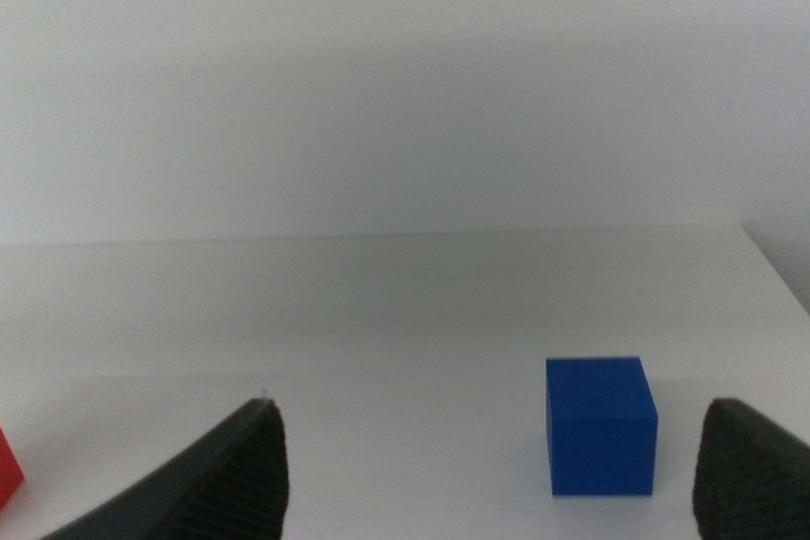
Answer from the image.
A grasp on the blue cube requires a jaw opening of about 0.05 m.
The blue cube appears at a camera distance of 0.33 m.
